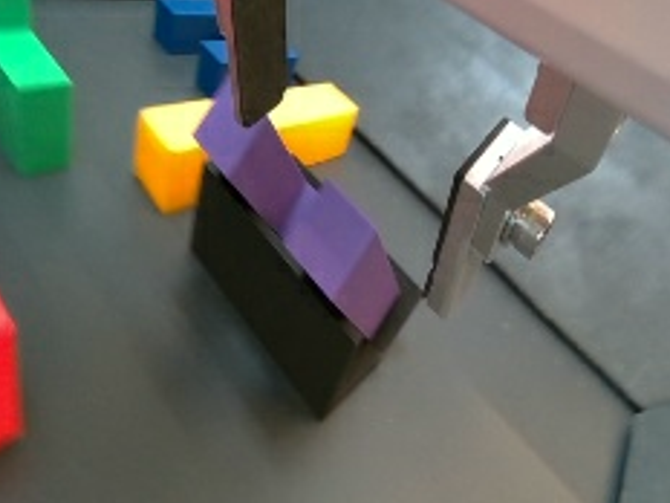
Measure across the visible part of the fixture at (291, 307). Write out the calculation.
Real span ≈ 12.1 cm
Endpoints: (197, 258), (379, 353)
Apparent span = √((379 − 197)² + (353 − 258)²) = 205 px
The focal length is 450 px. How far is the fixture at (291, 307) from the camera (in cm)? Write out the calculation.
Depth = focal length × real span / apparent span = 450 × 12.1 / 205 = 26.6 cm
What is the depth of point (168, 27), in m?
0.42
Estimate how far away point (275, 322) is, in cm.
24.9
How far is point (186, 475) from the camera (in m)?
0.20
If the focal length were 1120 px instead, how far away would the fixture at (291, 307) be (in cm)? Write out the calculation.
Depth = focal length × real span / apparent span = 1120 × 12.1 / 205 = 66.1 cm
